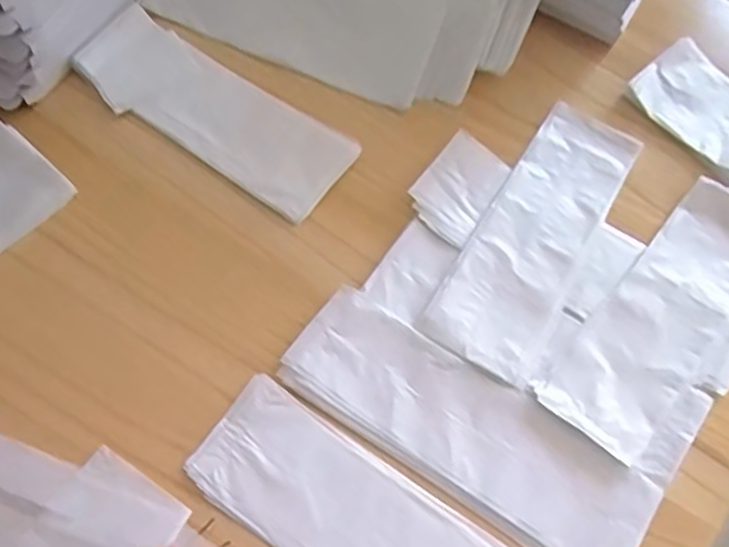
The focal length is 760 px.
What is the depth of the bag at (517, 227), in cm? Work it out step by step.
Endpoints: (602, 122), (468, 360)
Actual size ≈ 21.0 cm
Size in pixels = √((602 - 468)² + (360 - 122)²) = 273 px
Depth = focal length × actual size / size in pixels = 760 × 21.0 / 273 = 58.5 cm
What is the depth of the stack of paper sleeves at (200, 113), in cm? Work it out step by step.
Endpoints: (93, 38), (331, 187)
Actual size ≈ 22.6 cm
Size in pixels = √((331 - 93)² + (187 - 38)²) = 281 px
Depth = focal length × actual size / size in pixels = 760 × 22.6 / 281 = 61.1 cm
